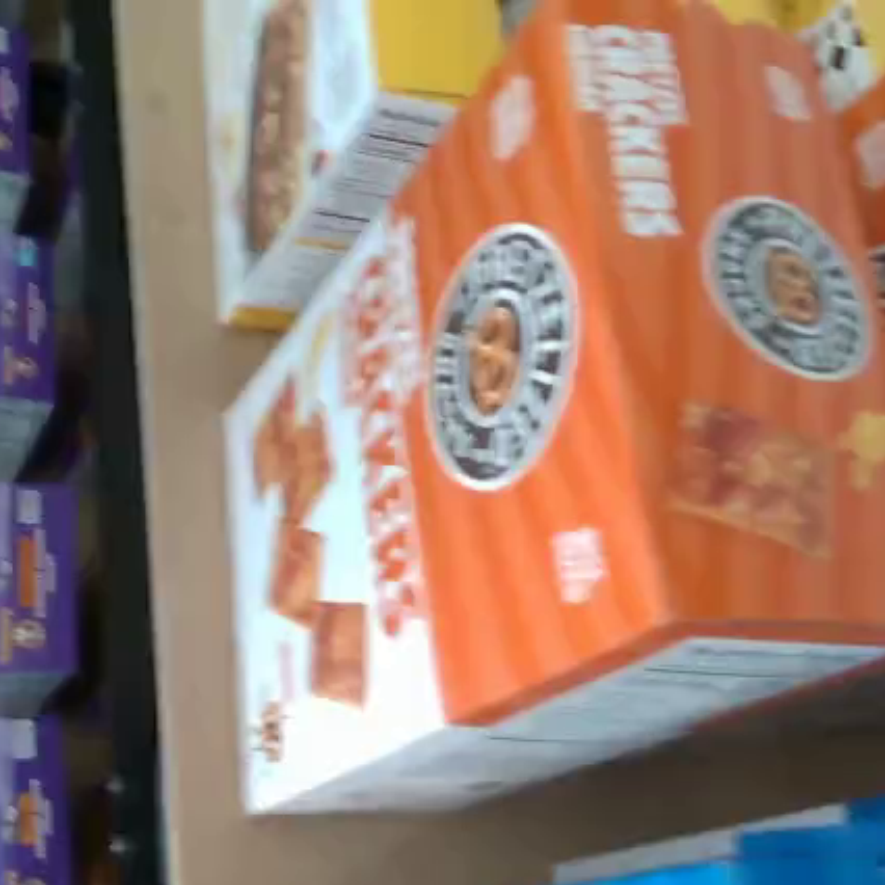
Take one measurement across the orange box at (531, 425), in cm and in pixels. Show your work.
Real size ≈ 15.7 cm
Opposite edges: (454, 124), (617, 754)
Apparent size = √((617 - 454)² + (754 - 124)²) = 651 px
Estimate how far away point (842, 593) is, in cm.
22.4
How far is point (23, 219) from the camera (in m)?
1.05
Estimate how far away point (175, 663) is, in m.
0.40
